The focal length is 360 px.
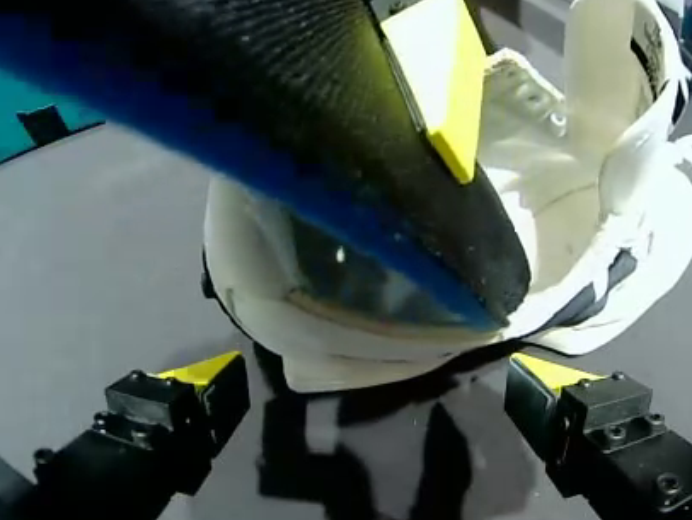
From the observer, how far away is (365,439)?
16.4 cm

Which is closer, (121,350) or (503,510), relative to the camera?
(503,510)

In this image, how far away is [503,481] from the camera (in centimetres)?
14.6

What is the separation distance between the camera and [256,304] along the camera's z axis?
0.341 feet

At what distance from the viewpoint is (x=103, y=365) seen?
18.4 cm

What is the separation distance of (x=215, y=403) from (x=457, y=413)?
12.9 cm

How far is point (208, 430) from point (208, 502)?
12.0 centimetres

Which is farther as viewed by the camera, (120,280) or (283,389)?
(120,280)

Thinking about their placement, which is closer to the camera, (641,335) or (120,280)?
(641,335)

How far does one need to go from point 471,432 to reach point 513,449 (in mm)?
26

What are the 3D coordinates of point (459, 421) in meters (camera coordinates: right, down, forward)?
(0.055, 0.083, 0.164)

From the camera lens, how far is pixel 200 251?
217mm

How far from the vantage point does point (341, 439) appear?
0.165 m

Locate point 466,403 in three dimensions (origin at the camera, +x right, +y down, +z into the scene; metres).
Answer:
(0.059, 0.075, 0.168)

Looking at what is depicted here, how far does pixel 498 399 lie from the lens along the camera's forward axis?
0.546ft

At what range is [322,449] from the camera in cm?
16.2

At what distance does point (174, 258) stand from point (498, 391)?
0.207 m

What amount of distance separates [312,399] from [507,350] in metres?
0.106

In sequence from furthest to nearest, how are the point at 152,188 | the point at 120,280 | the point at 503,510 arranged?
the point at 152,188 → the point at 120,280 → the point at 503,510

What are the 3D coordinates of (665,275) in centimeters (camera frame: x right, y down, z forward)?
(17.9, 1.3, 14.5)

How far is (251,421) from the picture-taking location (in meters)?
0.170

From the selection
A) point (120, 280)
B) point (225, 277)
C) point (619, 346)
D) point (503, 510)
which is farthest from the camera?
point (120, 280)

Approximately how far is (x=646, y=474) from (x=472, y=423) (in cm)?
12.8
